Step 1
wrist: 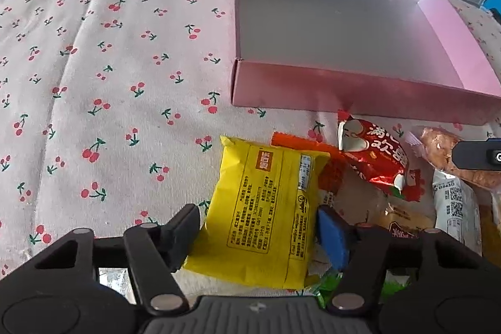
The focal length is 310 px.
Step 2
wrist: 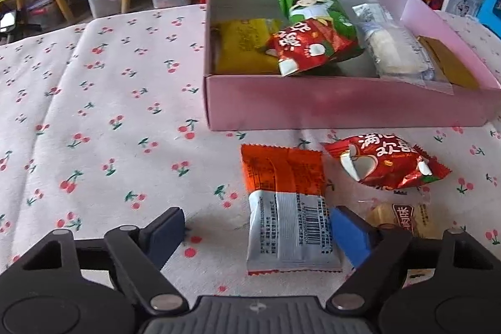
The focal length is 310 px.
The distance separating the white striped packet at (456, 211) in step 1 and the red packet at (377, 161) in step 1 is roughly 0.062 m.
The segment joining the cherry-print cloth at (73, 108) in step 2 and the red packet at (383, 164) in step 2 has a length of 0.223 m.
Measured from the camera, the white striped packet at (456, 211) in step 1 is 0.158 m away.
